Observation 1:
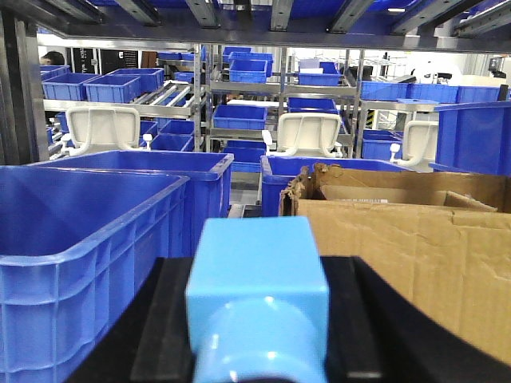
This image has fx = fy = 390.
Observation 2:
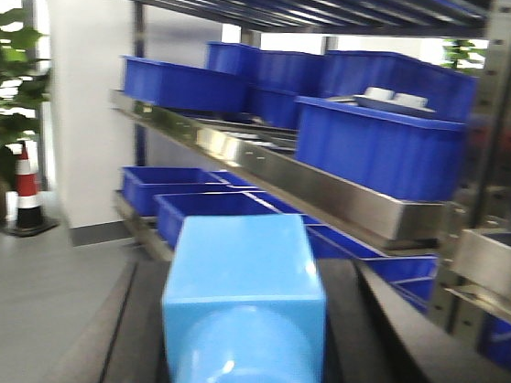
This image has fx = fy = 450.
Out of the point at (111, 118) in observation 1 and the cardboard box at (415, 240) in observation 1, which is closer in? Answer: the cardboard box at (415, 240) in observation 1
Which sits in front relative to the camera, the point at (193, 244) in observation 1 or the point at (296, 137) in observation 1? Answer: the point at (193, 244) in observation 1
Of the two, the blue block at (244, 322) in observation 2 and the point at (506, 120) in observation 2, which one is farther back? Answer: the point at (506, 120) in observation 2
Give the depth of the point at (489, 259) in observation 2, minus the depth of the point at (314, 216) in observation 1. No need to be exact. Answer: 45 centimeters
